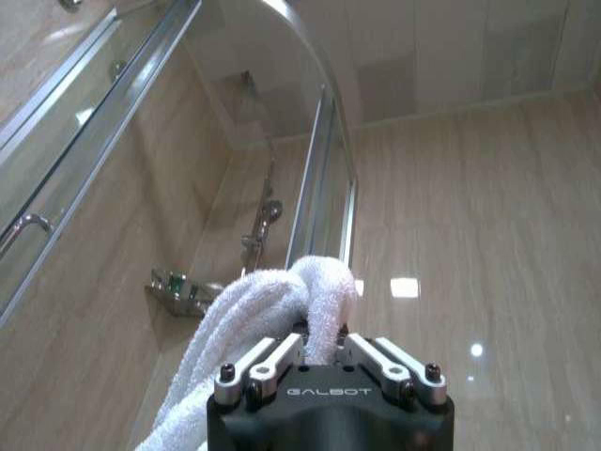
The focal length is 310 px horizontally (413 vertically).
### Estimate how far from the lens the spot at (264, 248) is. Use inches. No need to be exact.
60 inches.

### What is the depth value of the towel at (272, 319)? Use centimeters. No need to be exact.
21 centimeters.

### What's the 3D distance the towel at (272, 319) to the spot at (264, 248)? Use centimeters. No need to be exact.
132 centimeters.

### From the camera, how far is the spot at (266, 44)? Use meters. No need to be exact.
1.56 meters.

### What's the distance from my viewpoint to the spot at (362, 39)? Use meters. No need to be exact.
1.47 meters.

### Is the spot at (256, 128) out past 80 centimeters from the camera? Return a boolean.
True

